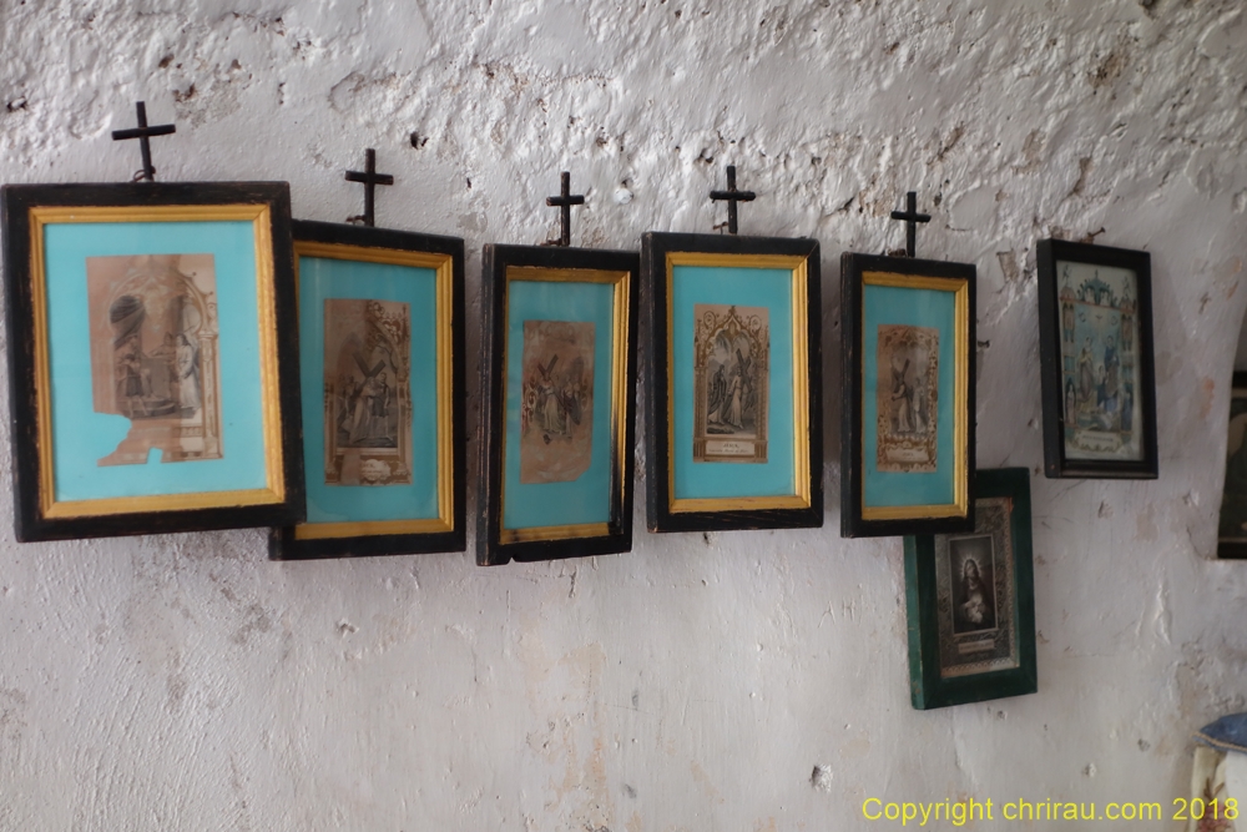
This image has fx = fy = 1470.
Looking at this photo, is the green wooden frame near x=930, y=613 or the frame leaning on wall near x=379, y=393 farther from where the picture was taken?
the green wooden frame
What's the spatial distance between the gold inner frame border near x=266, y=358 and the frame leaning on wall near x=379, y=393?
approx. 10.5cm
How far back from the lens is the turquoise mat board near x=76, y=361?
approx. 103.5cm
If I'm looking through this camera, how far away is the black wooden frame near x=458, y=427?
approx. 117.4cm
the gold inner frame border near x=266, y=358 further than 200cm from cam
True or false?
false
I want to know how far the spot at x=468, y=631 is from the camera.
approx. 121.9cm
